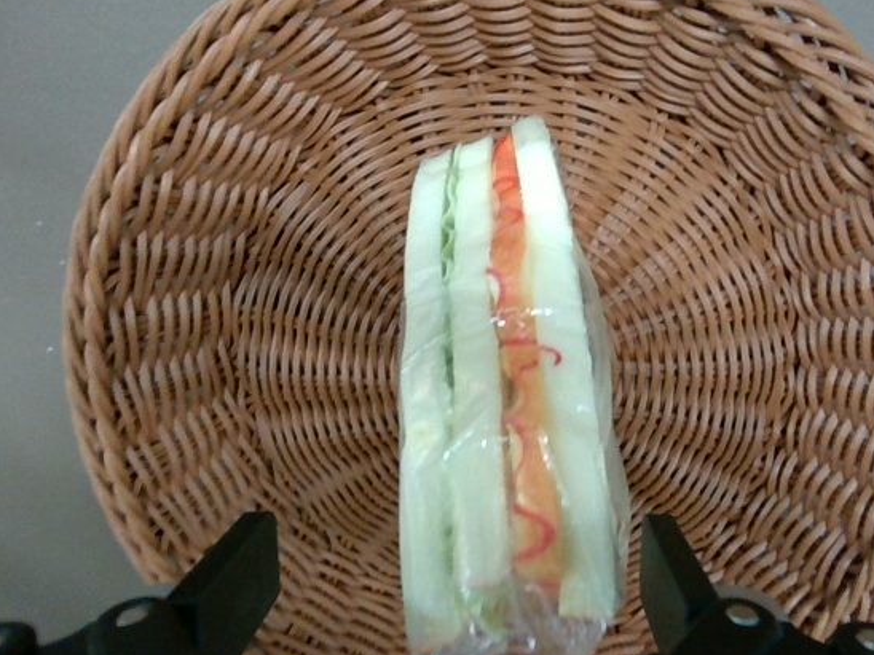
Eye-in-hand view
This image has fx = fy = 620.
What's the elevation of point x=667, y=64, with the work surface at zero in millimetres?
34

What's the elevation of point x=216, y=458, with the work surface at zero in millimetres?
26

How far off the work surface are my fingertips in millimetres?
98

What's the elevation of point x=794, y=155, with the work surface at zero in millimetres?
37

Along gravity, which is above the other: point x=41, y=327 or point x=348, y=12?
point x=348, y=12

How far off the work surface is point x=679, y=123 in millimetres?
15

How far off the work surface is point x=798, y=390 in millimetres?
17

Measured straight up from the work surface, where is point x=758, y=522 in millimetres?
23

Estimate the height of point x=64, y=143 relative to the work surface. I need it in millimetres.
0

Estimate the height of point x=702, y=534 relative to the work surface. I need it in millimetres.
16

